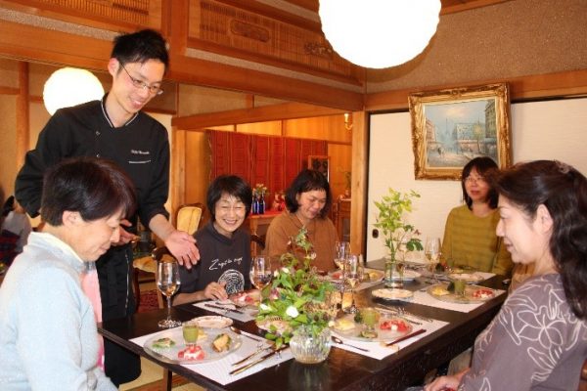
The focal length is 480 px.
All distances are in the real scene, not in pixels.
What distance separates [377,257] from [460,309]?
2172 millimetres

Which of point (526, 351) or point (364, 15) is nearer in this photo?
point (526, 351)

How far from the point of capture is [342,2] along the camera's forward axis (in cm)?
198

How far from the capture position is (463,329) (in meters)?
1.80

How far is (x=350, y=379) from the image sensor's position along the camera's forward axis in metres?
1.27

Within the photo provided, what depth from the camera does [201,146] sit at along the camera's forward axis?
686cm

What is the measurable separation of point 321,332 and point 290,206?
1754 millimetres

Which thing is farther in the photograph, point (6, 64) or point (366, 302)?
point (6, 64)

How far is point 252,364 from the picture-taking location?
1335mm

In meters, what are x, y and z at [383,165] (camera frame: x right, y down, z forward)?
(0.78, -0.26, 4.11)

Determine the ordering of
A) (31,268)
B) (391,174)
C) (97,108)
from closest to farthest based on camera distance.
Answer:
(31,268)
(97,108)
(391,174)

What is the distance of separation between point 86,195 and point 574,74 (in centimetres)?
305

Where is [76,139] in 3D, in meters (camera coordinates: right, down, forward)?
(-0.87, -0.22, 1.90)

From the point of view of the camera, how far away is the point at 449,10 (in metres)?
3.56

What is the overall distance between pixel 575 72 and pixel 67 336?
10.5 ft

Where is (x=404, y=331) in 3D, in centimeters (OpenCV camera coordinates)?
(38, 47, 163)

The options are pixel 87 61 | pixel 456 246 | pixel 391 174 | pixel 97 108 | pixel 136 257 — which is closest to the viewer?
pixel 97 108

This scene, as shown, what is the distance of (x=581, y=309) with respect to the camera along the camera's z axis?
1.20 meters

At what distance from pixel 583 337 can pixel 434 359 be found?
541mm

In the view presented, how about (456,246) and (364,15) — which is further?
(456,246)

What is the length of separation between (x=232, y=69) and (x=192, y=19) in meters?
0.39

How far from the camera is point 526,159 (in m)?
3.27

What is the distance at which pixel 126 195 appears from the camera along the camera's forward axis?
1201mm
